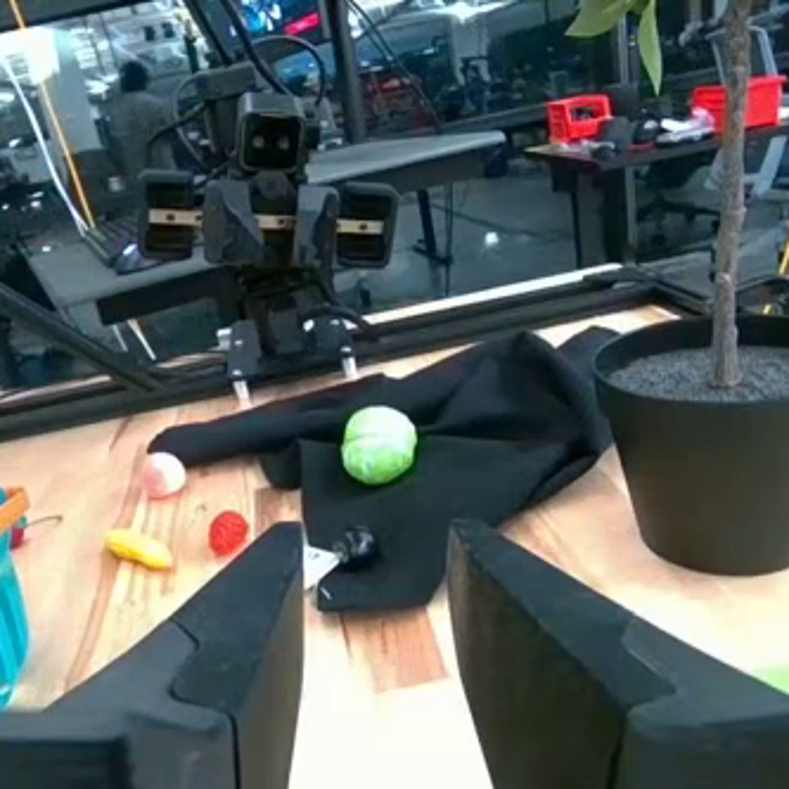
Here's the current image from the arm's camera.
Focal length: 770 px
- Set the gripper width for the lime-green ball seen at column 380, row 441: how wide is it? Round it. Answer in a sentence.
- To grasp the lime-green ball seen at column 380, row 441, the gripper must open about 2 inches.
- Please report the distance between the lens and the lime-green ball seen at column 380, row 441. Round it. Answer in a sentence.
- The camera is separated from the lime-green ball seen at column 380, row 441 by 20 inches.
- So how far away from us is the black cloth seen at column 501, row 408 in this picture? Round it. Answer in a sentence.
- The z-distance from the camera to the black cloth seen at column 501, row 408 is 21 inches.
